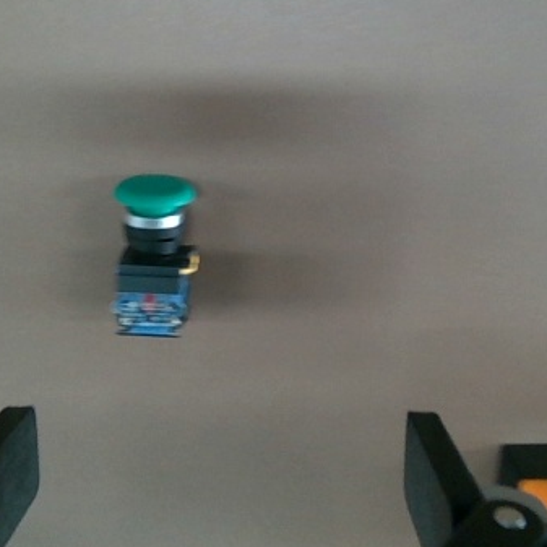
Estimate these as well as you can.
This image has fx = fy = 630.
Question: left or right for the green-capped button
A) right
B) left
Answer: B) left

Question: Looking at the wrist feed, should the fingers be moved up or down to point at the green-capped button?
A) down
B) up
Answer: B) up

Question: Tell me the along-axis distance from the gripper's tips to the green-capped button.
A) 0.297m
B) 0.035m
C) 0.071m
D) 0.145m
Answer: D) 0.145m

